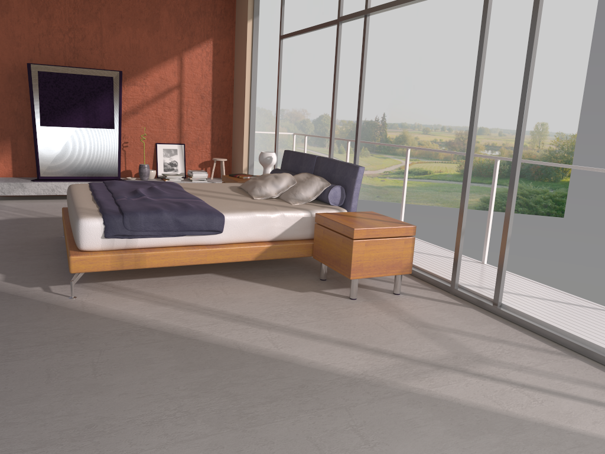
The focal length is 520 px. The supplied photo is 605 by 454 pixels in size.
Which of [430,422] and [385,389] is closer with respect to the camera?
[430,422]

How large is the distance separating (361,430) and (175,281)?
2327 millimetres

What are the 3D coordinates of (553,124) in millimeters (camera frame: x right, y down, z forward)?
(10783, -4407, 22525)

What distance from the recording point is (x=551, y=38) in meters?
21.9

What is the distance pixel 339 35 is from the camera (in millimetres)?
5714

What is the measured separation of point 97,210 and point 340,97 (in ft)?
71.0

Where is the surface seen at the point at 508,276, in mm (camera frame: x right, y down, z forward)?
(1806, 432, 4583)

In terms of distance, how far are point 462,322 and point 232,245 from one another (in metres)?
1.84

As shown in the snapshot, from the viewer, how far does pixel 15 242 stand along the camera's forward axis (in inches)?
200

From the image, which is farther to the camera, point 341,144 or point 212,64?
point 341,144

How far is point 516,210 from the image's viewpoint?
77.2 ft

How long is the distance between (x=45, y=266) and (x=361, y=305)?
8.71 feet

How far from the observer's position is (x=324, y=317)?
3.59m

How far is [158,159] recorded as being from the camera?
8.31 meters

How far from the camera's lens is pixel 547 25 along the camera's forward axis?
21.9 metres

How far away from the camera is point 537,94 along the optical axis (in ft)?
73.7

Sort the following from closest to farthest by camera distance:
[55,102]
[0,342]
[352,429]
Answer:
1. [352,429]
2. [0,342]
3. [55,102]

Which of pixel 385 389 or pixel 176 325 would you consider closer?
pixel 385 389

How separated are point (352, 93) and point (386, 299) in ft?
70.4

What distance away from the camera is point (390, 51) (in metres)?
23.6

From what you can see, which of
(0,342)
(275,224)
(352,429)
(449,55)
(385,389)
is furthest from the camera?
(449,55)

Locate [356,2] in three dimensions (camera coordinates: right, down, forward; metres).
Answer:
(2.43, -10.08, 23.55)

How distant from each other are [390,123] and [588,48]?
857cm
